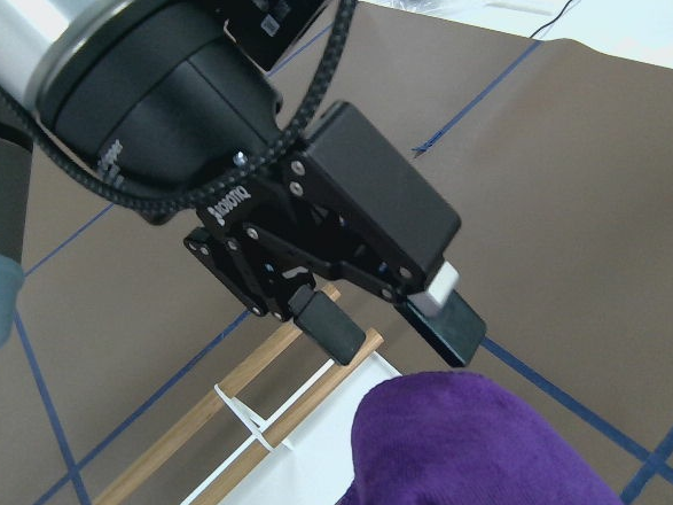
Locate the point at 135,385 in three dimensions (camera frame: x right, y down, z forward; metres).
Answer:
(-0.240, 0.159, 0.633)

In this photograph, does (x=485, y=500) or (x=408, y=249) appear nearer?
(x=485, y=500)

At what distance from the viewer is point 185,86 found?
164 mm

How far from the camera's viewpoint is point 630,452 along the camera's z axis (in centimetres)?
40.2

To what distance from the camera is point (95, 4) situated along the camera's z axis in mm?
150

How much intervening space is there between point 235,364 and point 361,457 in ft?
1.474

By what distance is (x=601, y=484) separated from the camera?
0.168 m

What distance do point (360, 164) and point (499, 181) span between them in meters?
0.483

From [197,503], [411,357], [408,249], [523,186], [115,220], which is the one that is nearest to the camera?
[408,249]

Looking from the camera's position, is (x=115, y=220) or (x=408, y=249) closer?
(x=408, y=249)

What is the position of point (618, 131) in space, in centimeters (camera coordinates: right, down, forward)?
(31.5, -13.5, 59.3)

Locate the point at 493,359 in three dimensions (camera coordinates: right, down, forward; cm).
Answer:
(14.4, 9.8, 48.7)

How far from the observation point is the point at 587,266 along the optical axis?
1.667 ft

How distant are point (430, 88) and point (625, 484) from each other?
0.561m

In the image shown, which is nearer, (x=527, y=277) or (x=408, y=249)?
(x=408, y=249)

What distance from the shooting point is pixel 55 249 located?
2.904 ft

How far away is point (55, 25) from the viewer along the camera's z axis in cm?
14.9

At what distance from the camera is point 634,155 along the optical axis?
56.5 centimetres

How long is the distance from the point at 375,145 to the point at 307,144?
2.4 centimetres

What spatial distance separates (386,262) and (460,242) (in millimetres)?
419

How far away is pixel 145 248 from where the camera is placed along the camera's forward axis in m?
0.794

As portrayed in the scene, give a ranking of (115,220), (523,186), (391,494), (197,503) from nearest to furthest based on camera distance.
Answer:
(391,494) → (197,503) → (523,186) → (115,220)

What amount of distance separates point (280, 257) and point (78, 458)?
51.6cm
